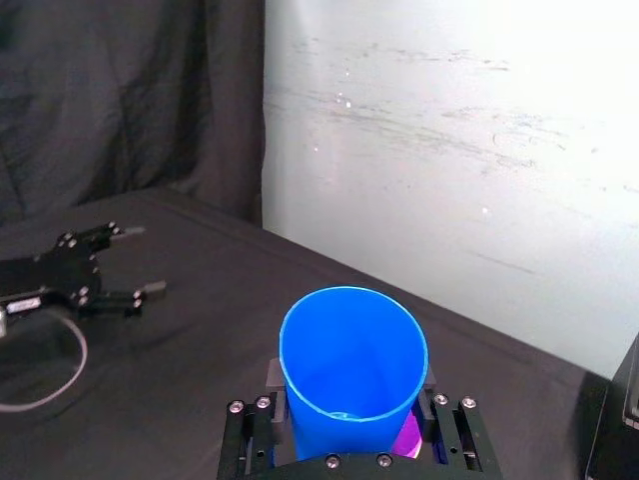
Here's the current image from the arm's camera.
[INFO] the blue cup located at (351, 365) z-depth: 19.0 cm
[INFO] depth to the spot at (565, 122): 57.9 cm
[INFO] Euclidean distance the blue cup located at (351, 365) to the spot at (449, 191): 61.1 cm
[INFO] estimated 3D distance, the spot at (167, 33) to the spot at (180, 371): 62.3 cm
